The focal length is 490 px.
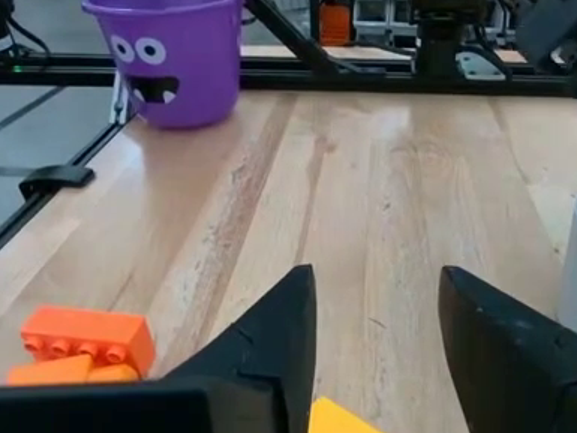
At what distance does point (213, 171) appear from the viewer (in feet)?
1.508

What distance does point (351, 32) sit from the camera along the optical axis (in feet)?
7.213

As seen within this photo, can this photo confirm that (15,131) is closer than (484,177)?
No

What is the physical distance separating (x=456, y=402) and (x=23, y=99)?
117.74 inches

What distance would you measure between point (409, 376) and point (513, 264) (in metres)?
0.125

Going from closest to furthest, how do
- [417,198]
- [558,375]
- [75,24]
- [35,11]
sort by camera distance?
[558,375]
[417,198]
[75,24]
[35,11]

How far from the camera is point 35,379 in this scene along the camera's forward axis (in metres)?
0.246

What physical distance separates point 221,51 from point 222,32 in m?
0.020

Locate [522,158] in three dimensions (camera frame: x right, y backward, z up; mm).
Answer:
(225, -446, 56)

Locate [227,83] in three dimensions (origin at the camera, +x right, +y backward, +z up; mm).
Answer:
(-63, -515, 140)

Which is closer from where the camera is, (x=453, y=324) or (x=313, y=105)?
(x=453, y=324)

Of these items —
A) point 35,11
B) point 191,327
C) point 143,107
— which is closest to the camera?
point 191,327

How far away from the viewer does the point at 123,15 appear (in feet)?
1.450

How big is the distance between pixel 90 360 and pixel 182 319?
66 millimetres

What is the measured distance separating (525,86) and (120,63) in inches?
17.89

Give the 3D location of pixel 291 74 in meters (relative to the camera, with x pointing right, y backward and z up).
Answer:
(0.005, -0.607, 0.178)

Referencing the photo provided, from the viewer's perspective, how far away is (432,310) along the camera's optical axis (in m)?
0.302

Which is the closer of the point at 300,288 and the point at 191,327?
the point at 300,288

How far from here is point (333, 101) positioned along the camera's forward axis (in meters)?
0.572

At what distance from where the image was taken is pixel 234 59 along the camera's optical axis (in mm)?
510

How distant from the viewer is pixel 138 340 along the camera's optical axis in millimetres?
271

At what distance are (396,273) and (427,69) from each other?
34.4 centimetres

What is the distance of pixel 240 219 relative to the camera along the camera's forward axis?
0.395 metres
